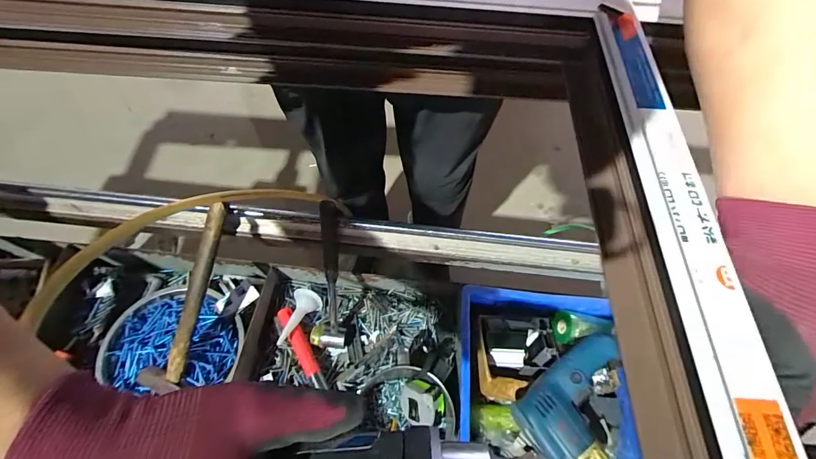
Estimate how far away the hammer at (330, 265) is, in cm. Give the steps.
Edge pixels: (327, 199), (327, 348)
Real size across the line of sight ≈ 22.6 cm
Apparent size = 348 - 199 = 149 px
Focal length ≈ 400 px
Distance = focal length × real size / apparent size = 400 × 22.6 / 149 = 60.7 cm
